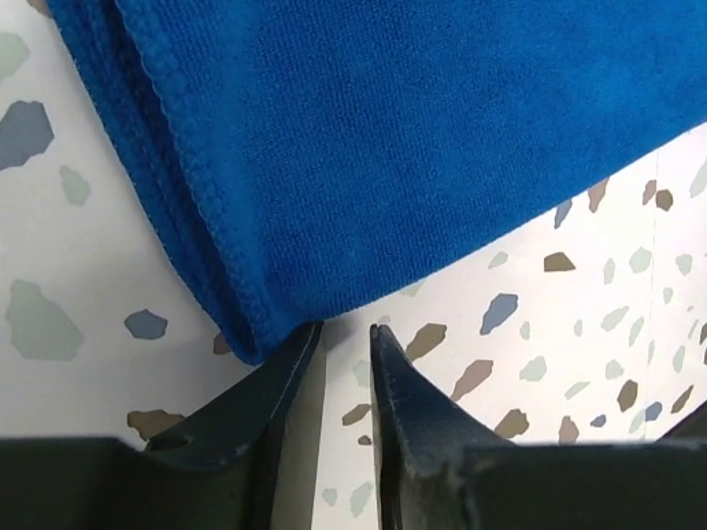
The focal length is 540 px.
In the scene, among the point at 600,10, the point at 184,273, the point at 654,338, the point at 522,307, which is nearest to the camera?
the point at 184,273

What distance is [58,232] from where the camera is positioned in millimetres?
114

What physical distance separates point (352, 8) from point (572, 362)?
16.8cm

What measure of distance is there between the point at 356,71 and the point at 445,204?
0.043 meters

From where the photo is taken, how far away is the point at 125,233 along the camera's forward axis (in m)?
0.120

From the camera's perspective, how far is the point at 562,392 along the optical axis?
0.736ft

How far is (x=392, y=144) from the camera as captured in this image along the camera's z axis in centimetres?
13.4

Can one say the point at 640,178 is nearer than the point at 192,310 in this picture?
No

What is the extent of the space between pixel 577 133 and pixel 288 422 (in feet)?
0.401

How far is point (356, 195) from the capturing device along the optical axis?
13.4 cm

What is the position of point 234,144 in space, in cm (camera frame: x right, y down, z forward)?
(-2.6, -2.7, 11.8)

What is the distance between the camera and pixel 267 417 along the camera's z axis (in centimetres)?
8.7

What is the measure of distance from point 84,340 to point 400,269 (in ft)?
0.259

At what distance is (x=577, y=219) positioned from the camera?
191 millimetres

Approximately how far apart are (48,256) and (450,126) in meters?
0.099

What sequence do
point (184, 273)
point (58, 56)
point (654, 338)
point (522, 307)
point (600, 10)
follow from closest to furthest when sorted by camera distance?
point (58, 56) → point (184, 273) → point (600, 10) → point (522, 307) → point (654, 338)

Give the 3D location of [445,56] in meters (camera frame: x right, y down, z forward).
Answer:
(0.024, -0.053, 0.133)

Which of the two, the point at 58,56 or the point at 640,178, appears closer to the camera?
the point at 58,56

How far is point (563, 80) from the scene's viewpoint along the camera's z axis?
0.152m

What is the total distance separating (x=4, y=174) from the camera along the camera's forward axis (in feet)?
0.348

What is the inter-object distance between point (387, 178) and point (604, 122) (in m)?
0.080

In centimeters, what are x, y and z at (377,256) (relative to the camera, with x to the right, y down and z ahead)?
(0.6, -0.2, 14.1)

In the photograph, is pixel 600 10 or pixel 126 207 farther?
pixel 600 10
